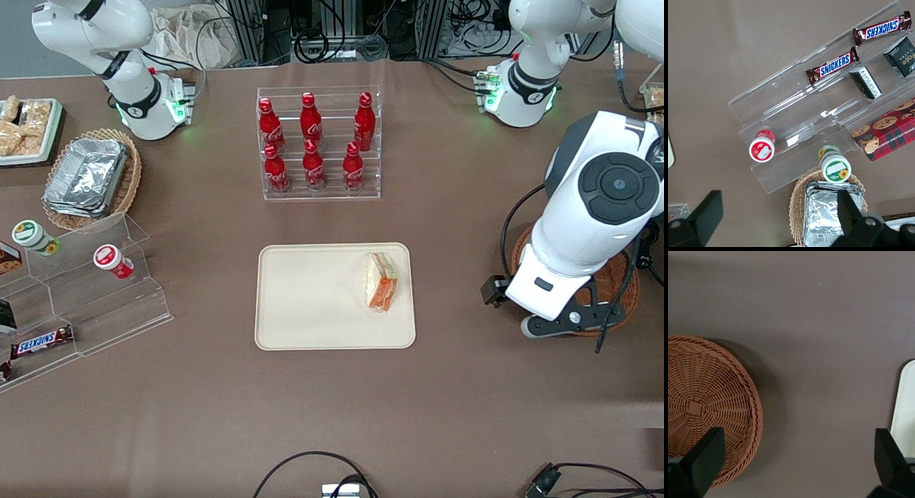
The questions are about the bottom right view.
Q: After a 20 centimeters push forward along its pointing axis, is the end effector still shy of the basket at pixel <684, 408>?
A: Yes
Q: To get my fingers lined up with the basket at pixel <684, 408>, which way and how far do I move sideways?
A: Left by 25.5 centimeters
